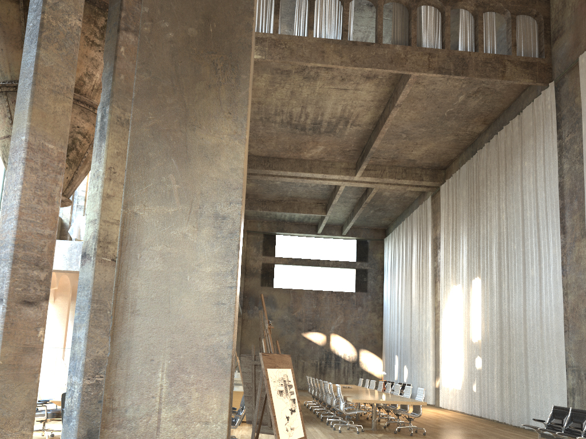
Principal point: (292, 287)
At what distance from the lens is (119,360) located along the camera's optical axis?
4.39m

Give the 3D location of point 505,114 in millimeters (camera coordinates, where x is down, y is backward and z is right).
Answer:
(-5253, -15270, 6455)

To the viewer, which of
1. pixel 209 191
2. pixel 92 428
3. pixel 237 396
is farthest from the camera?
pixel 237 396

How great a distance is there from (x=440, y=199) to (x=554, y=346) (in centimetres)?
948

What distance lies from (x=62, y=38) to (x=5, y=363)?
2640mm

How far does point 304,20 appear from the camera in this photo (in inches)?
507

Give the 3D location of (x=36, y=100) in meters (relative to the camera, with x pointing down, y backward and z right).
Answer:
(-1.46, -3.91, -1.99)

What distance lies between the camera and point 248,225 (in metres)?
28.5

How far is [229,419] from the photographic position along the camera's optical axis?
4447 mm

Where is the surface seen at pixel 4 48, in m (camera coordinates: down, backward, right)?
(-3.08, -6.47, -3.71)

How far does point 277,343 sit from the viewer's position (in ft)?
16.2

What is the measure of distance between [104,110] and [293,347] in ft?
75.2

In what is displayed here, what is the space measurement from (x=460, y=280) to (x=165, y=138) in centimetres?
1471

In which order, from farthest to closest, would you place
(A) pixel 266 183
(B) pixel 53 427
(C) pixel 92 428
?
(A) pixel 266 183, (B) pixel 53 427, (C) pixel 92 428

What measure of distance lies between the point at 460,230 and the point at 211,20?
14541 millimetres

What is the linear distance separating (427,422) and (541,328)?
3886 mm

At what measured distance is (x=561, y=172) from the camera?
40.1 ft

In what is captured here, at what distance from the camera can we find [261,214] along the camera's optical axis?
2728 centimetres

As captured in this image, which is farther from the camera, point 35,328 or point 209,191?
point 209,191

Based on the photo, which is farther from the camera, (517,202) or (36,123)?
(517,202)

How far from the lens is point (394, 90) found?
1441cm

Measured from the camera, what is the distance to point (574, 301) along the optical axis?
37.5 feet

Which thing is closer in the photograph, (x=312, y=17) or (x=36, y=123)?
(x=36, y=123)
